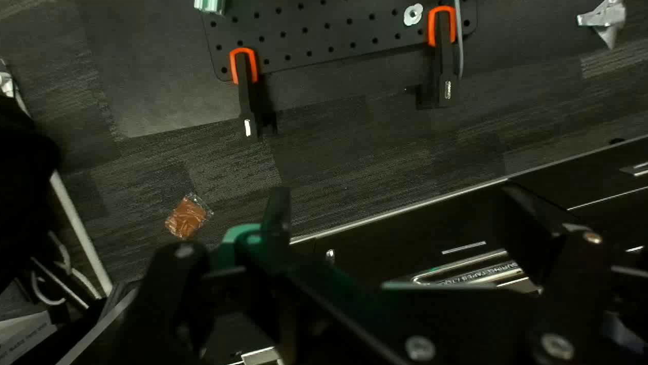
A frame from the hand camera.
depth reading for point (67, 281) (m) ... 1.49
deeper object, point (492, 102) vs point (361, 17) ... point (492, 102)
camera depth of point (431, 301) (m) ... 0.09
